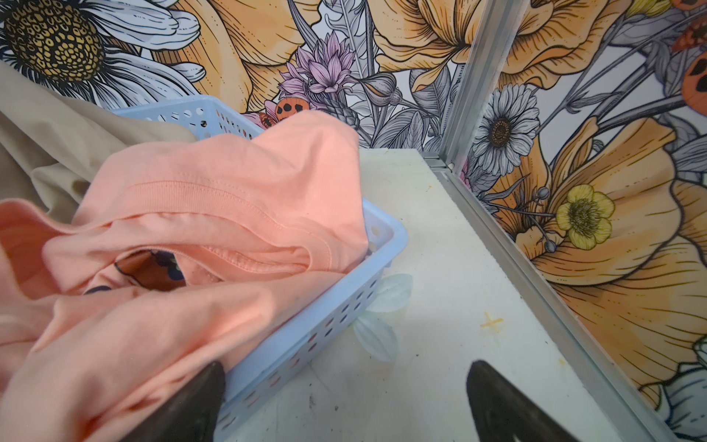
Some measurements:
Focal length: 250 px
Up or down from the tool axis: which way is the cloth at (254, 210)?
Up

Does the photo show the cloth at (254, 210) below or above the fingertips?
Above

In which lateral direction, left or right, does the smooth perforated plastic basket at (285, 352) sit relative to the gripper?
Left

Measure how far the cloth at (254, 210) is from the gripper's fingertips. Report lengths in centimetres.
10.8 centimeters

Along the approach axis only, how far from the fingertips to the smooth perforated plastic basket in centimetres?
1.7 centimeters

